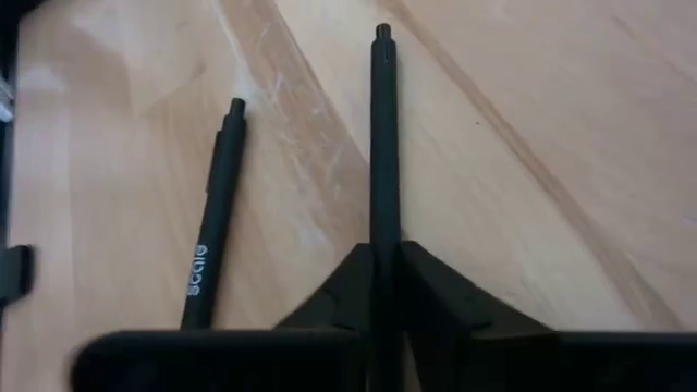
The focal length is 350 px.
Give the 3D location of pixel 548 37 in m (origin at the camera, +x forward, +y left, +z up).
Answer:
(0.119, -0.068, 0.055)

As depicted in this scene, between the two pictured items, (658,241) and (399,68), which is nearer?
(658,241)

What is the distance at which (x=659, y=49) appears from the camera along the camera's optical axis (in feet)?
0.35

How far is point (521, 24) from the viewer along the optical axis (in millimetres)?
123

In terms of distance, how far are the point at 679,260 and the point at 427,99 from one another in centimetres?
8.5

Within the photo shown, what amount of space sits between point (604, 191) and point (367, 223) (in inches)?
2.76

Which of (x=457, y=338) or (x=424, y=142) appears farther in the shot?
(x=424, y=142)

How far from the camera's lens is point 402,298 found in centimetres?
10.1

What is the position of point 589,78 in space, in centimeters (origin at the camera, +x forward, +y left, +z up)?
(11.1, -7.6, 3.8)

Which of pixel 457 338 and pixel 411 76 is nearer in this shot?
pixel 457 338

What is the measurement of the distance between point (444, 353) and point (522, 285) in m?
0.04

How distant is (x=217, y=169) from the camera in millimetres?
129

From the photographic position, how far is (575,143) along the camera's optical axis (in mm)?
106

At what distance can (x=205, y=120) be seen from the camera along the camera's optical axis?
5.87 inches

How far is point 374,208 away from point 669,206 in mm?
81

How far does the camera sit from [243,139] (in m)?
0.14

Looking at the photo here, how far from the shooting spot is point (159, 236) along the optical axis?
13.7 centimetres
